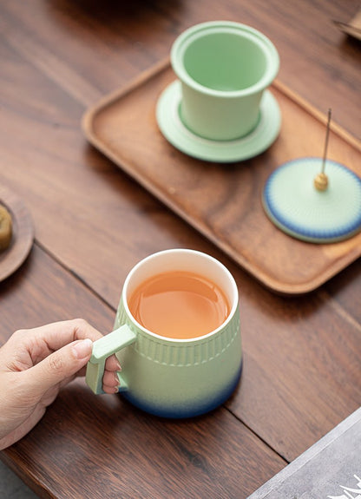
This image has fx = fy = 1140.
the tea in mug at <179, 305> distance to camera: 831 millimetres
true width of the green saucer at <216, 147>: 103 millimetres
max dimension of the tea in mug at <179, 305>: 74 millimetres
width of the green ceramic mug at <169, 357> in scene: 92 millimetres
